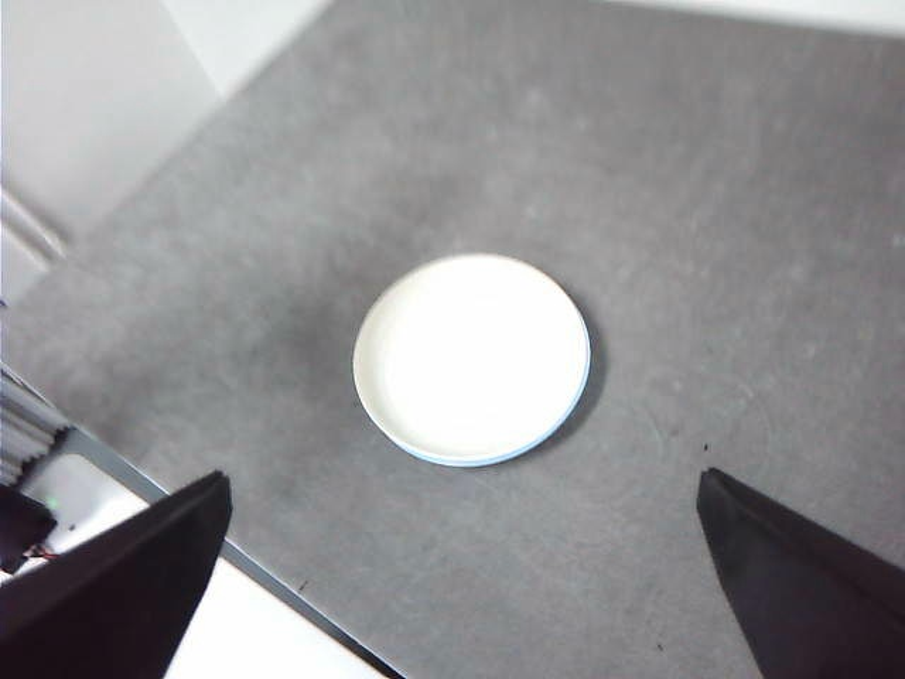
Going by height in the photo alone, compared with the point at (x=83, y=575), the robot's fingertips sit higher.
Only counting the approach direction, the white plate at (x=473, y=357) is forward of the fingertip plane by 0.418m.
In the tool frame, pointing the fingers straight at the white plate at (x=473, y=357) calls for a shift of 0.008m to the right and 0.149m down.
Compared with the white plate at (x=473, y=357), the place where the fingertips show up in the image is lower.
